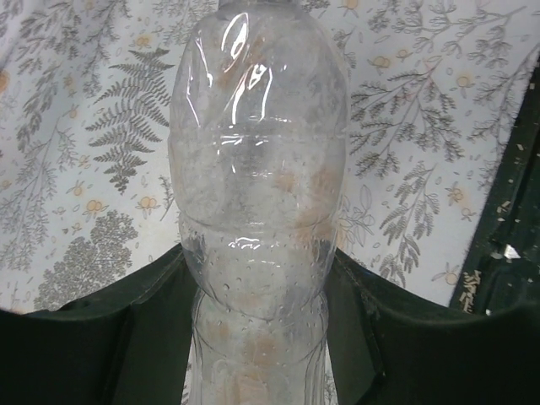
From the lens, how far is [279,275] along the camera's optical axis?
0.320ft

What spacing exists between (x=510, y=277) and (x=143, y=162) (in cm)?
32.3

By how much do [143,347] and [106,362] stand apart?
1.9cm

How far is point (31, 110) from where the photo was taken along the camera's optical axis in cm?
36.8

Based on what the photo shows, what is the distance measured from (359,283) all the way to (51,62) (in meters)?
0.432

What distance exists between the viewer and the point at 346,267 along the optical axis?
0.345ft

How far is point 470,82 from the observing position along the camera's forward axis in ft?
0.875

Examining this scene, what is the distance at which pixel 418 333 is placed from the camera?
50 millimetres

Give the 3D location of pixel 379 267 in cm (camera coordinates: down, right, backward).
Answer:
(4.8, 9.0, -25.6)

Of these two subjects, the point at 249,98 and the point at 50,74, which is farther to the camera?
the point at 50,74

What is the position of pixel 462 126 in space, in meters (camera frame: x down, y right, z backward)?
(-0.063, 0.159, -0.262)

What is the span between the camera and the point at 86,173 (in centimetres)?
33.5

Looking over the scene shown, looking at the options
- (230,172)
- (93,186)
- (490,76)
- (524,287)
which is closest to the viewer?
(230,172)

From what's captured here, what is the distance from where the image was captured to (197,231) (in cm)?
10.4

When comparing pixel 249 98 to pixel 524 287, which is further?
pixel 524 287

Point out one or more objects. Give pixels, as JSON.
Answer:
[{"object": "clear bottle", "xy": [257, 195]}]

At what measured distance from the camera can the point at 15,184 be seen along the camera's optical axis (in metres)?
0.353

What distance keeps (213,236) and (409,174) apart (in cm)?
21.4
